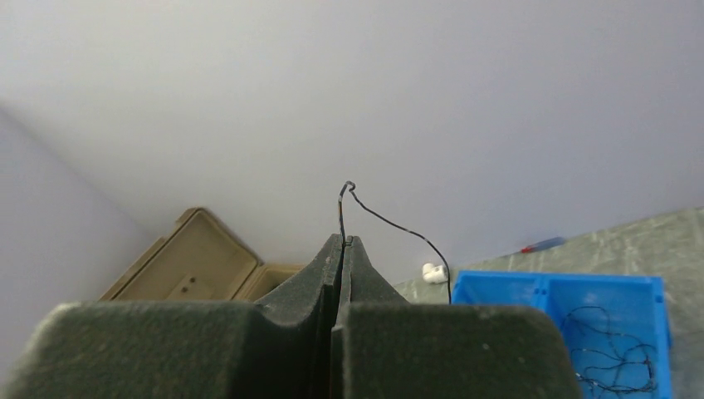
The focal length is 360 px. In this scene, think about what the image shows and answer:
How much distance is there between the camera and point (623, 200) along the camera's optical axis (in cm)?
67.8

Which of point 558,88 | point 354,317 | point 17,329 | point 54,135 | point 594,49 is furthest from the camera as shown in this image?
point 54,135

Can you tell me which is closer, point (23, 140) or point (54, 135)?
point (23, 140)

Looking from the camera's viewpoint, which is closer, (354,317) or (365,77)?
(354,317)

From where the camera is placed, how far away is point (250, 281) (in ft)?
3.146

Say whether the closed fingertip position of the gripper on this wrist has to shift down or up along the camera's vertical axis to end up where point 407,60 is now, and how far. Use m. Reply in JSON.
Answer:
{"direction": "up", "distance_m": 0.247}

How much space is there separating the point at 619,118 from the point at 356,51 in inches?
17.73

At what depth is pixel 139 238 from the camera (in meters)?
0.928

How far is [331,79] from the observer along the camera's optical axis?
64.2cm

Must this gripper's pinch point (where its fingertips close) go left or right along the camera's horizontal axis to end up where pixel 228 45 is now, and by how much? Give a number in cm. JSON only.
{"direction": "left", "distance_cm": 22.6}

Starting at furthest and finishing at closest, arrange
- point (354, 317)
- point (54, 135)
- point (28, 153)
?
point (54, 135), point (28, 153), point (354, 317)

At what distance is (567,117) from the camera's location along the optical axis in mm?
606

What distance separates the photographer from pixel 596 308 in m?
0.571

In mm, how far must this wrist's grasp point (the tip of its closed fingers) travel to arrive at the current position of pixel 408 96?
532

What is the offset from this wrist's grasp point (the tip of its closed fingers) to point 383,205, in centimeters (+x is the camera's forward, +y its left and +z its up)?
(64.5, -6.0, 0.1)

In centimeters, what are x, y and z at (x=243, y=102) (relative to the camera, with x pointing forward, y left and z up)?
(70.4, 22.5, 18.6)

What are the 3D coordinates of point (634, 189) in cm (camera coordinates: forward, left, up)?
(65.9, -51.1, 1.6)

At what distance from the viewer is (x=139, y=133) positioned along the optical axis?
0.798m

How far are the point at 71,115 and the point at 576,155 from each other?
1057 mm

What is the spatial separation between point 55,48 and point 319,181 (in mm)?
583

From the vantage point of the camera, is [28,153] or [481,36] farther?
[28,153]

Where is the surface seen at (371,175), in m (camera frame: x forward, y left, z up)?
(0.751, -0.027, 0.046)

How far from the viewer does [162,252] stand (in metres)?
0.839

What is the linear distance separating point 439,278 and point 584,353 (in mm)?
317

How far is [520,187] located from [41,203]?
100.5 centimetres

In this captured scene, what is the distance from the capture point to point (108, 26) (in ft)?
2.153

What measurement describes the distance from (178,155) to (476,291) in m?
0.706
